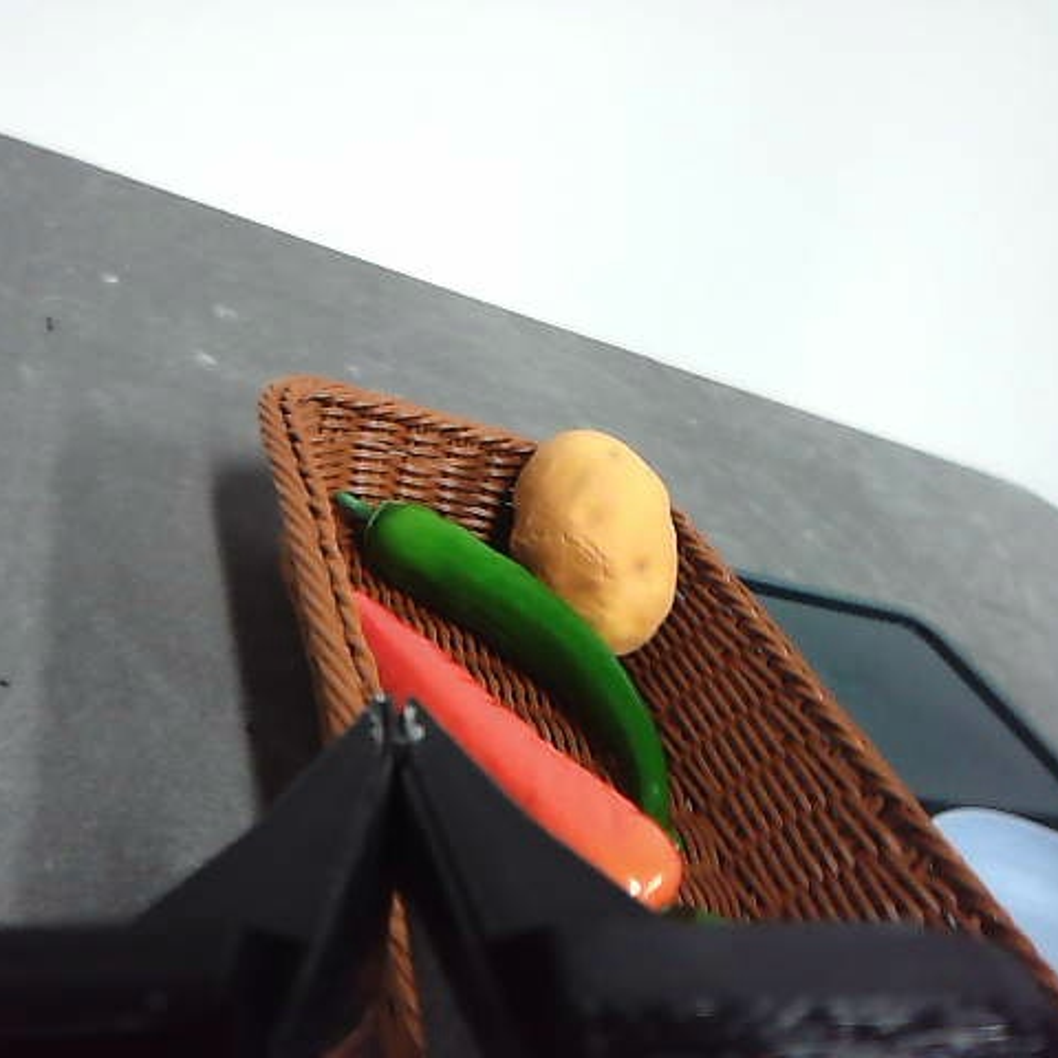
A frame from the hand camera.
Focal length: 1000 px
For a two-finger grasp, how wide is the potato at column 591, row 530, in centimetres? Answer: The potato at column 591, row 530: about 7.5 centimetres.
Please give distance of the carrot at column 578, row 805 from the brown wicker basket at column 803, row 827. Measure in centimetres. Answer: About 10.3 centimetres, straight-line.
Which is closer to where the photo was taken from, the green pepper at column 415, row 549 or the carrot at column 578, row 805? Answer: The carrot is closer.
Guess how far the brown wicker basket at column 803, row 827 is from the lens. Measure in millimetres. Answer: Estimated at 320 millimetres.
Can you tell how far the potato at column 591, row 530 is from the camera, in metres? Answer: I'd estimate 0.364 metres.
